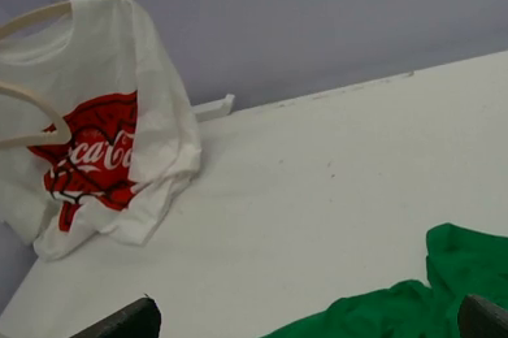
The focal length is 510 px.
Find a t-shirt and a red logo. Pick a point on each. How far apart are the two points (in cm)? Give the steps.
T-shirt: pixel (98, 65), depth ≈ 78.4 cm
Red logo: pixel (88, 167), depth ≈ 88.2 cm
Gap across the image ≈ 15.5 cm
Depth gap = 88.2 - 78.4 = 9.8 cm
Straight-line distance = √(gap across the image² + depth gap²) = √(15.5² + 9.8²) = 18.3 cm
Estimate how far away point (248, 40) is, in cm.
86.7
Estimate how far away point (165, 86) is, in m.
0.793
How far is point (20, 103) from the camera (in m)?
0.814
